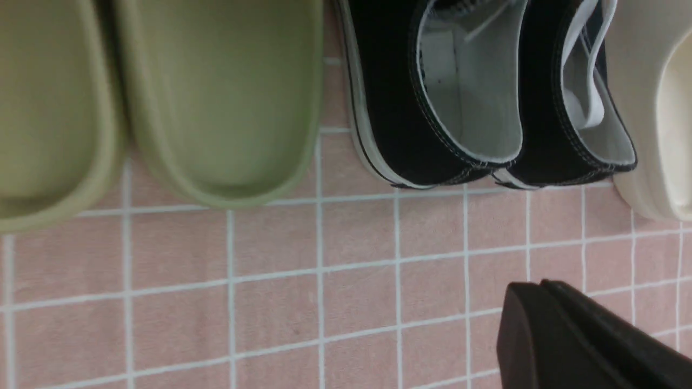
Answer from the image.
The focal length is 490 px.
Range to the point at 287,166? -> 25cm.
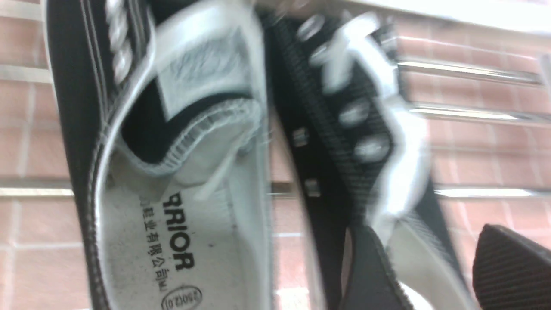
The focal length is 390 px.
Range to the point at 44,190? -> 26cm.
